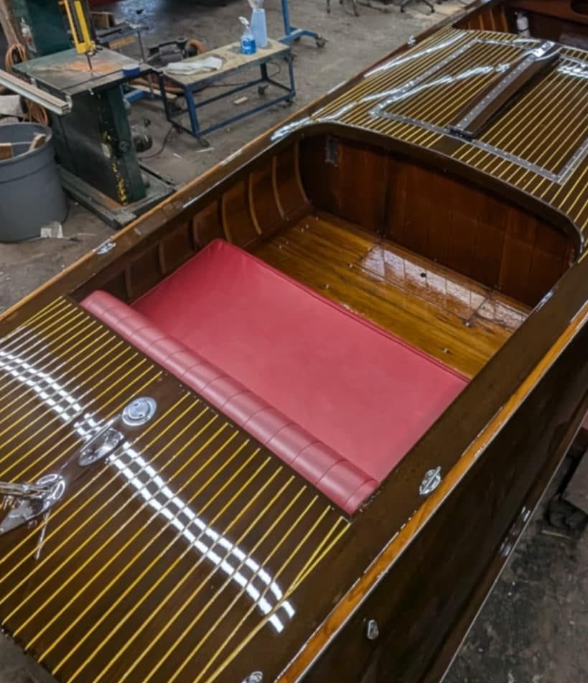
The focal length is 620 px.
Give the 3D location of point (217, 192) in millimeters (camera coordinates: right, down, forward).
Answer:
(-278, -549, 2304)

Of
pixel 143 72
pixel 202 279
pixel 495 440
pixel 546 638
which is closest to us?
pixel 495 440

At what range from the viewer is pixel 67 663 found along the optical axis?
3.95 ft

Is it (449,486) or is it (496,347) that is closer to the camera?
(449,486)

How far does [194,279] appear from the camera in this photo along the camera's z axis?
231 cm

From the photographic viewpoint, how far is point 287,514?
1.34m

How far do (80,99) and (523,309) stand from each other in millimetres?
2746

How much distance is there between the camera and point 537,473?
6.16 feet

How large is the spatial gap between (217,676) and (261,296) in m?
1.32

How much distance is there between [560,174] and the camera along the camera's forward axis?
2.11m

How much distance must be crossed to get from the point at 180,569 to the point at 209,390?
46 cm

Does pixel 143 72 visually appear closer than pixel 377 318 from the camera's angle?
No

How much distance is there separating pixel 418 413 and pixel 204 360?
2.11ft

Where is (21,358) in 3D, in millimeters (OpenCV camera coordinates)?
(-717, 42, 1730)

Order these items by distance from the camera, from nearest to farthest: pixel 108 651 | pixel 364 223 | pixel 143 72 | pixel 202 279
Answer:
pixel 108 651
pixel 202 279
pixel 364 223
pixel 143 72

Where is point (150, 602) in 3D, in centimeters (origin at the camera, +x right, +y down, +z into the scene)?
(-27, 50, 125)

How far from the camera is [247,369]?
2.00 meters

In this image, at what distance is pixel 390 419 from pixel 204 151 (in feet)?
10.7

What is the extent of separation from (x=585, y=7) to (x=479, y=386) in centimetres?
294

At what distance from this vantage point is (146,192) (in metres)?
3.92

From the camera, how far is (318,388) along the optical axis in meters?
1.93

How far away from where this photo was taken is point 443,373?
1946mm

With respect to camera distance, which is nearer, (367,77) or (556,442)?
(556,442)
